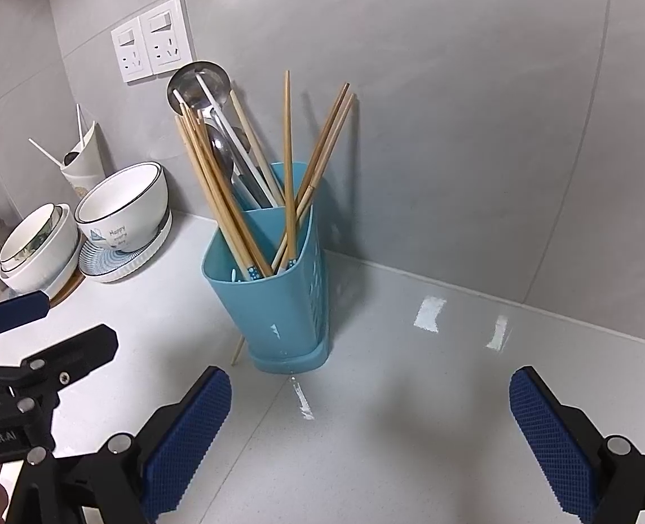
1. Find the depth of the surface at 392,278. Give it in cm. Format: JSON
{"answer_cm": 39.0}
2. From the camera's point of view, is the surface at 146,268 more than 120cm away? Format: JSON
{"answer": false}
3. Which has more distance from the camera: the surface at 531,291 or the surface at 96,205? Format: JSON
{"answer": "surface at 96,205"}
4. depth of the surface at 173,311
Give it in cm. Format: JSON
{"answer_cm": 40.6}
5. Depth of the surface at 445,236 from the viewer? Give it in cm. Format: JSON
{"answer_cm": 32.6}
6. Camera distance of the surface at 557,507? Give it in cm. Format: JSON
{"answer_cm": 18.0}
